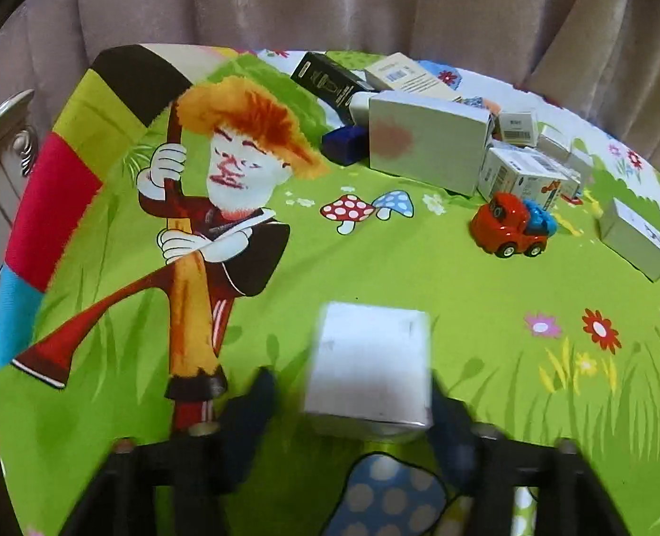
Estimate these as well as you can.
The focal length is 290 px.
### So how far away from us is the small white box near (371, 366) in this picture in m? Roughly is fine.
Approx. 0.09 m.

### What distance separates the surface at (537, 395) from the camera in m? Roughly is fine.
Approx. 0.11 m.

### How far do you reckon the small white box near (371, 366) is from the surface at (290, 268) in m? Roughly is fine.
Approx. 0.09 m.

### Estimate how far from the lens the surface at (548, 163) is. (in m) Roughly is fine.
Approx. 0.19 m.

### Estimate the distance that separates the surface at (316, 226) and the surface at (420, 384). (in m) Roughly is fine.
Approx. 0.12 m.

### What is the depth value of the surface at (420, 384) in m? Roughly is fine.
Approx. 0.08 m.

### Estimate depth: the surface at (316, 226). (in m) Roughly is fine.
Approx. 0.18 m.

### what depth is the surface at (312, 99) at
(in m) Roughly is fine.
Approx. 0.25 m.

